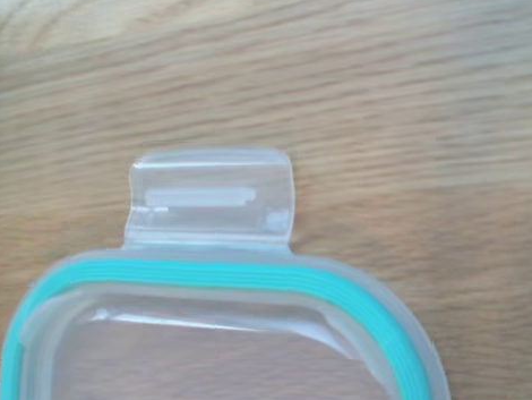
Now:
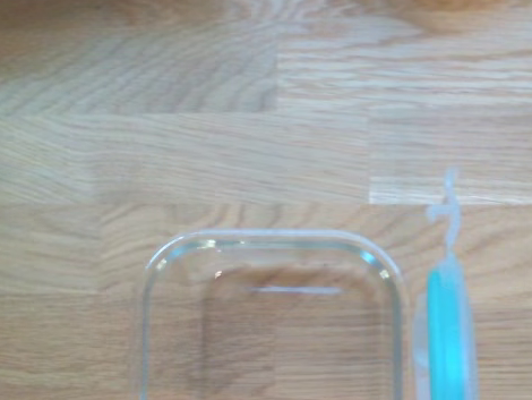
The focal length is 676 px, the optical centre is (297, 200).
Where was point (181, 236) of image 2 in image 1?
out of view
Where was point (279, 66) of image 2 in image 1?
out of view
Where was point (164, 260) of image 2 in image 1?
out of view
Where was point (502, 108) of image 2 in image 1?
out of view
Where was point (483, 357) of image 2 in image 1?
[122, 123]
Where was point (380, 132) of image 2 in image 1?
out of view
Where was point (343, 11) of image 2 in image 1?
out of view
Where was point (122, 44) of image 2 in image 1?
out of view
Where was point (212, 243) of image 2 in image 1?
out of view
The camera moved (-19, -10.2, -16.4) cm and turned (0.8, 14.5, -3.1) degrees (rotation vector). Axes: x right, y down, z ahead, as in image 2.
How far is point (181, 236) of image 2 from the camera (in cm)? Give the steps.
Same point in image 1: out of view, so can't triangulate
Depth ~ 37.4 cm
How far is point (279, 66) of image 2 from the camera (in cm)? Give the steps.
Same point in image 1: out of view, so can't triangulate
Depth ~ 37.4 cm
